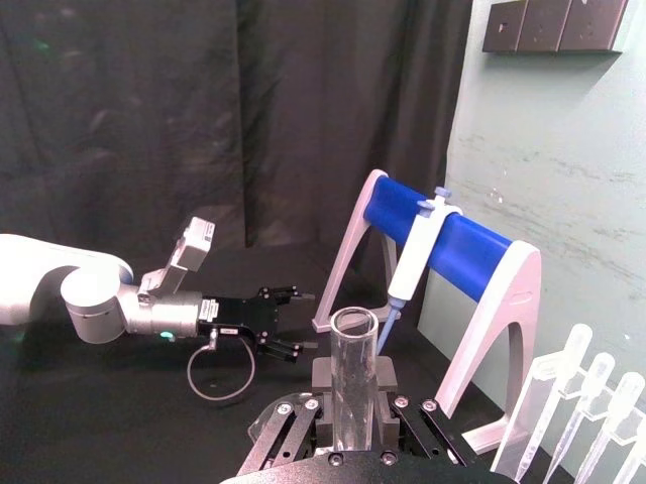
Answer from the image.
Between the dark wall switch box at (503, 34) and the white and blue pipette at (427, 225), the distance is fifty-five centimetres.
